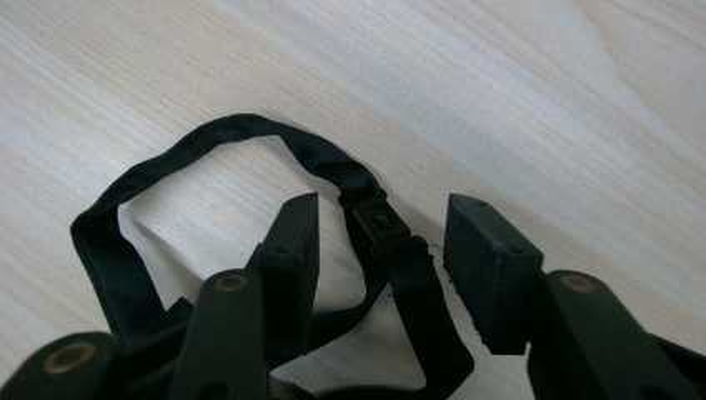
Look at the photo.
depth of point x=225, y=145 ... 4.9 inches
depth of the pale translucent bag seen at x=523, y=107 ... can't see any pale translucent bag
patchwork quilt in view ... no
